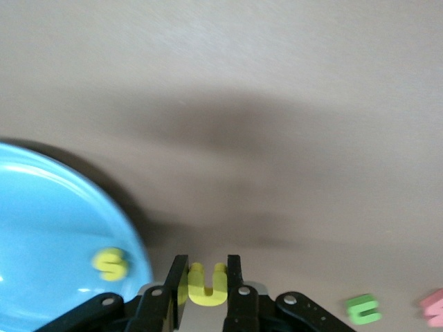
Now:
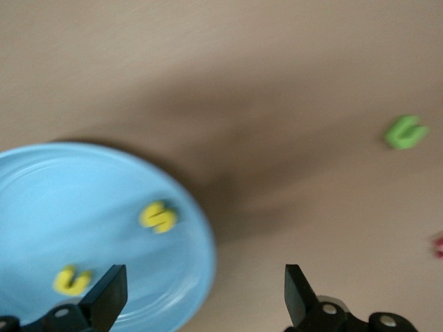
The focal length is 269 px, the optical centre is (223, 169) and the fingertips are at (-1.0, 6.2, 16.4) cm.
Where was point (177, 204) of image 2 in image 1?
[133, 260]
